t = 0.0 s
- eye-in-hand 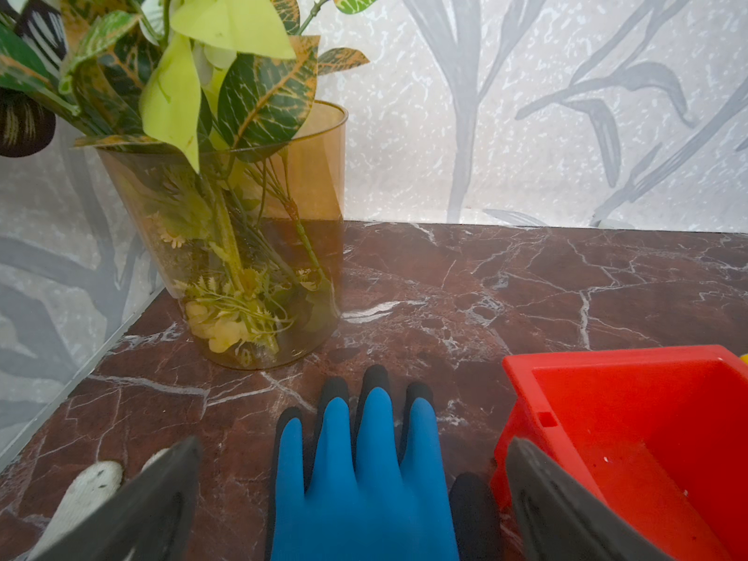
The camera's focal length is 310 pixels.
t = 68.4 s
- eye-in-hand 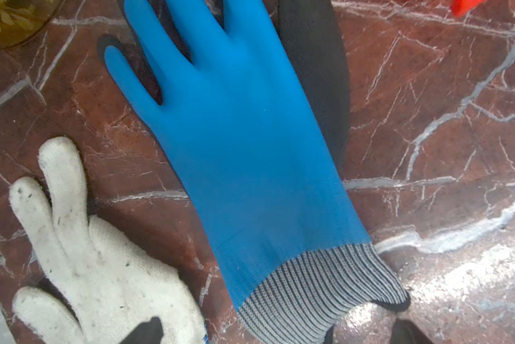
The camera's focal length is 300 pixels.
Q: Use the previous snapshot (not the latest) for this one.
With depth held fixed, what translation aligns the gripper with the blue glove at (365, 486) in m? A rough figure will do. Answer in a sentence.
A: In the plane normal to the approach direction, the tool must move to align with the blue glove at (365, 486) by 0.01 meters to the right and 0.08 meters down.
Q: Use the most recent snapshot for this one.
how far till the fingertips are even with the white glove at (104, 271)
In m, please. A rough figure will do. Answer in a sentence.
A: The forward distance from the fingertips along the gripper's pointing direction to the white glove at (104, 271) is 0.08 meters.
